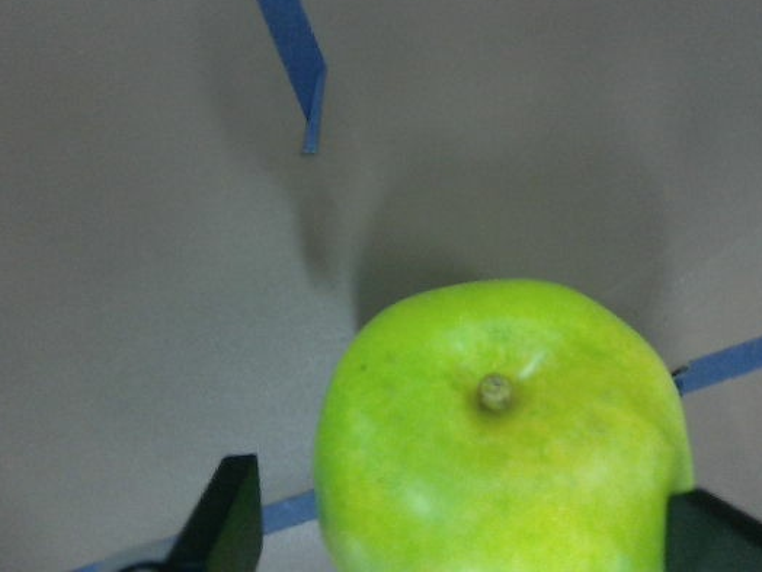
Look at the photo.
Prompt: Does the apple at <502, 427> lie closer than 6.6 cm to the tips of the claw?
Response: Yes.

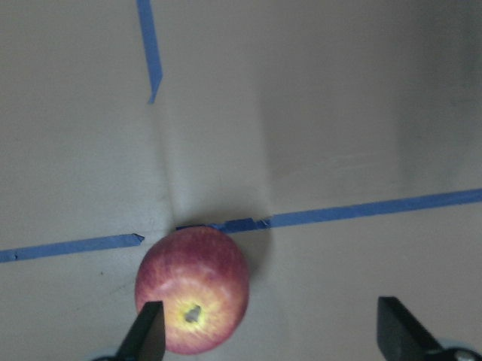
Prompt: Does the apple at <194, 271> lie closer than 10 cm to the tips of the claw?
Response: Yes.

